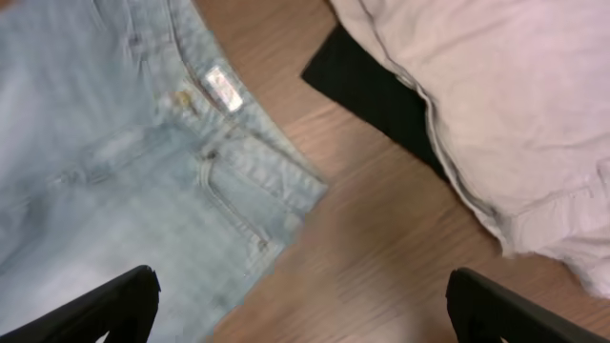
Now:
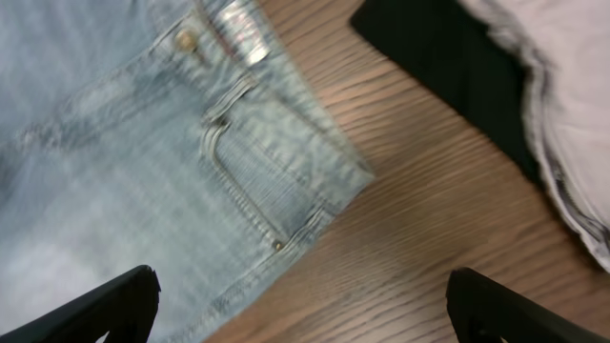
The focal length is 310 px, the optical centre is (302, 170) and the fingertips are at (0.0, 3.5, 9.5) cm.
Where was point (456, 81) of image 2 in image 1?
[380, 112]
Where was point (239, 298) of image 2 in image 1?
[234, 293]
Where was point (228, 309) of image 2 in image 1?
[226, 302]
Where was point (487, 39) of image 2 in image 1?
[396, 82]
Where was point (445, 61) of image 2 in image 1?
[371, 98]
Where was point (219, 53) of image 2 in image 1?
[207, 105]
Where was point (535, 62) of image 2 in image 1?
[425, 96]
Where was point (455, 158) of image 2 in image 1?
[387, 167]
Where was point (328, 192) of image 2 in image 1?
[296, 200]
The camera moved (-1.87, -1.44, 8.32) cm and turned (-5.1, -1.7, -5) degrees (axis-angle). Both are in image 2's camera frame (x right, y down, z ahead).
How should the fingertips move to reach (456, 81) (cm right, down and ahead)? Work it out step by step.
Same point in image 1: (380, 112)
Lens distortion: small
Without the rotation = (380, 112) rotated by (5.1, 1.7, 5) degrees = (398, 90)
Disparity in x = 398 - 456 = -58 px
Pixels from centre = 398 - 302 = 96 px
Depth = (focal length * move right - pixels from centre * move ahead) / disparity = (310 * (-1.87) - 96 * 8.32) / (-58) = (-579.7 - 798.72) / (-58) = -1378.42 / (-58) = 23.8 cm
Right of the camera = (x - centre x) * depth / focal length = (456 - 302) * 23.8 / 310 = 11.8 cm
Down from the camera = (y - centre y) * depth / focal length = (81 - 170) * 23.8 / 310 = -6.8 cm
From the fingertips = (right, down, depth) - fingertips = (11.8, -6.8, 23.8) - (0.0, 3.5, 9.5) = (11.8, -10.3, 14.3) cm
Is that point where the fingertips would close? no
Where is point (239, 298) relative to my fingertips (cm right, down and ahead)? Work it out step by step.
Same point in image 1: (234, 293)
Lens distortion: small
Without the rotation = (234, 293) rotated by (5.1, 1.7, 5) degrees = (237, 256)
Disparity in y = 256 - 298 = -42 px
Pixels from centre = 256 - 170 = 86 px
Depth = (focal length * move down - pixels from centre * move ahead) / disparity = (310 * (-1.44) - 86 * 8.32) / (-42) = (-446.4 - 715.52) / (-42) = -1161.92 / (-42) = 27.7 cm
Right of the camera = (x - centre x) * depth / focal length = (239 - 302) * 27.7 / 310 = -5.6 cm
Down from the camera = (y - centre y) * depth / focal length = (298 - 170) * 27.7 / 310 = 11.4 cm
From the fingertips = (right, down, depth) - fingertips = (-5.6, 11.4, 27.7) - (0.0, 3.5, 9.5) = (-5.6, 7.9, 18.2) cm
Is that point where the fingertips would close? no
